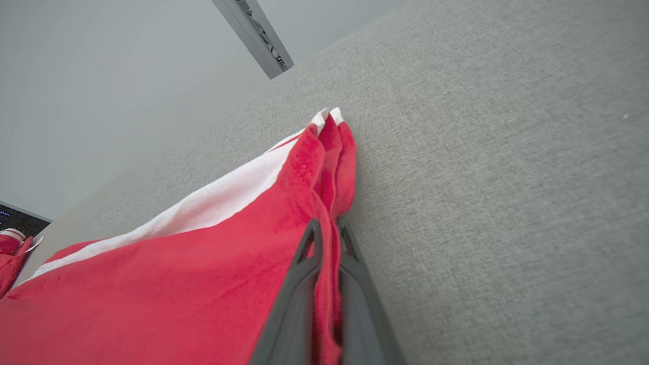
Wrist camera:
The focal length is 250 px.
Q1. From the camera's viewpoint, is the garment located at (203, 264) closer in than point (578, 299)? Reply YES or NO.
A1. NO

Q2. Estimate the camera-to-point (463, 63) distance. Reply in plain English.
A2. Seen from the camera, point (463, 63) lies at a depth of 6.3 inches.

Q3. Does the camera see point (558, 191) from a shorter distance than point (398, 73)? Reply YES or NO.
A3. YES

